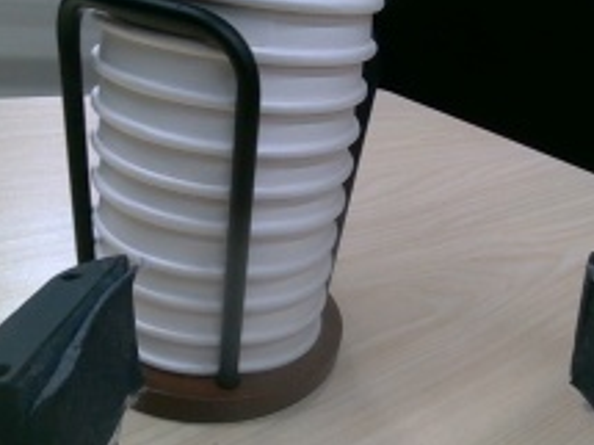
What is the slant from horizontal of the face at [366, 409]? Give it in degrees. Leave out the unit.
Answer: 0
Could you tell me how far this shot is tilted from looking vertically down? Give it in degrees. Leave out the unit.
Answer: 65
